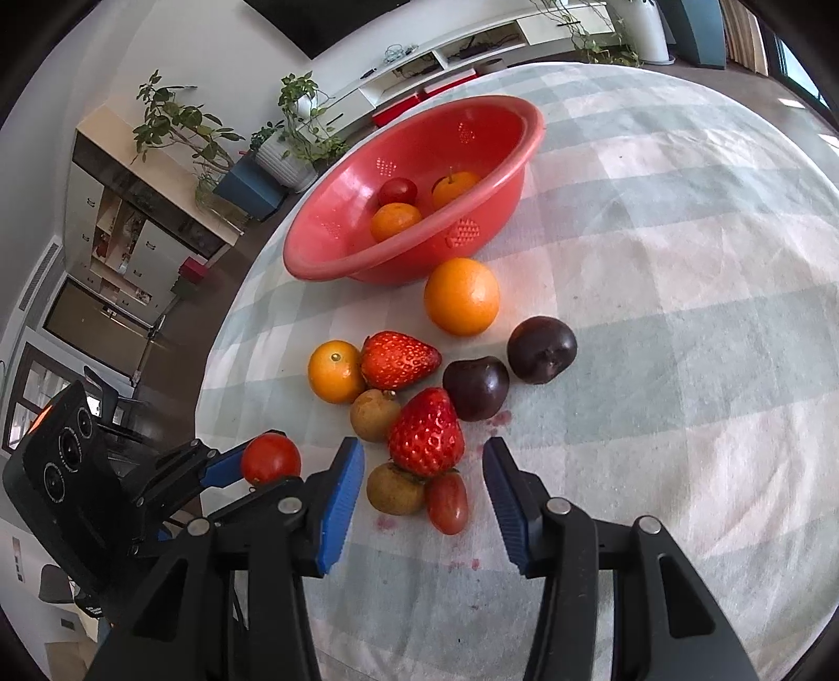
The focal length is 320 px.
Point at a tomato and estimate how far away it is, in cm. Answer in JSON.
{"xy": [269, 457], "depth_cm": 13.9}
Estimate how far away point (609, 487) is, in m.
0.103
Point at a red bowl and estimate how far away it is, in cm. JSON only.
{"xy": [491, 135], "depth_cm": 19.2}
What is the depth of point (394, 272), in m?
0.168
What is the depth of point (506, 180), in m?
0.118
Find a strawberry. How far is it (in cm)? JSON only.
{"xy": [426, 436], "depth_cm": 12.2}
